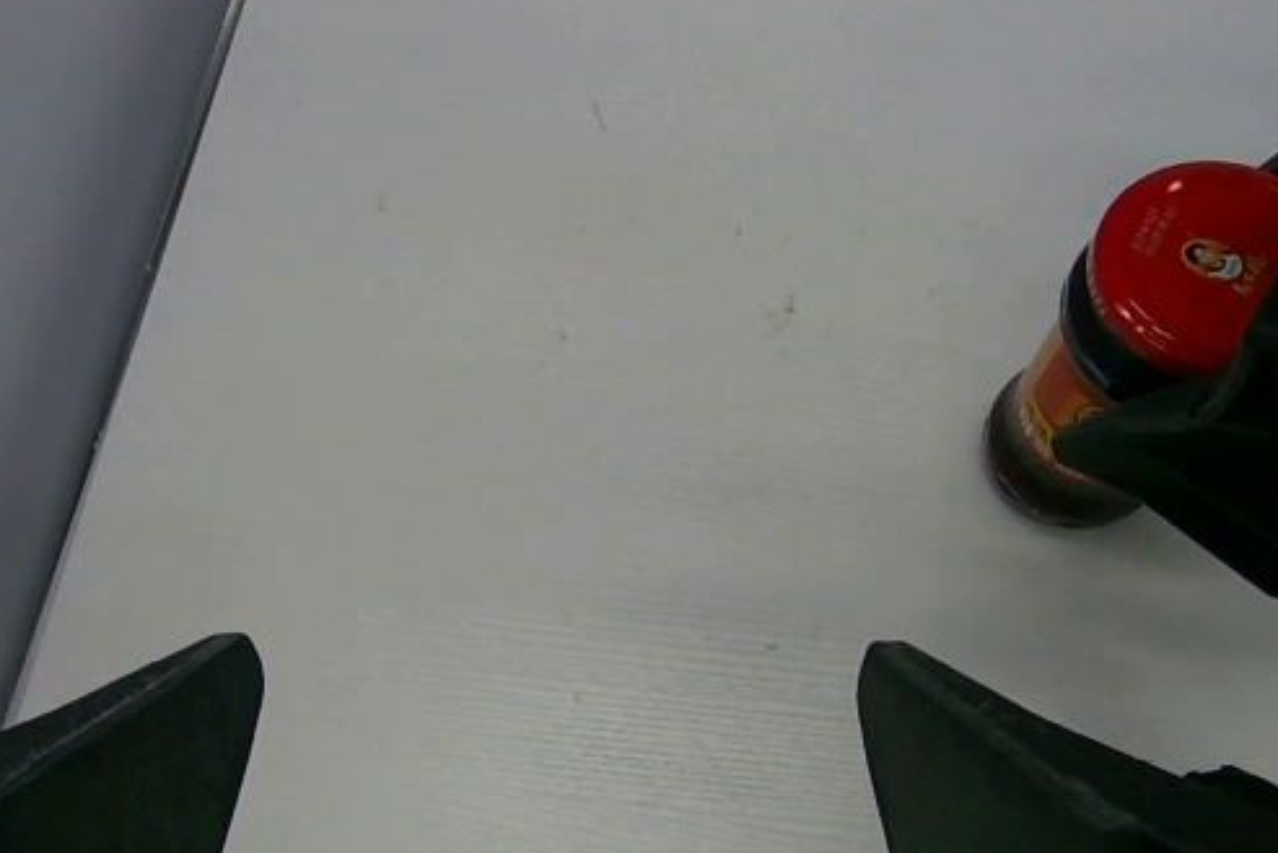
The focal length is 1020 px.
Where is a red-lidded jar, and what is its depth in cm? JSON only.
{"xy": [1180, 265], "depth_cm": 26.6}
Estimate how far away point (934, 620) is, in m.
0.375
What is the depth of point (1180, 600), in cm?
36.7
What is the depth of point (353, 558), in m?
0.408
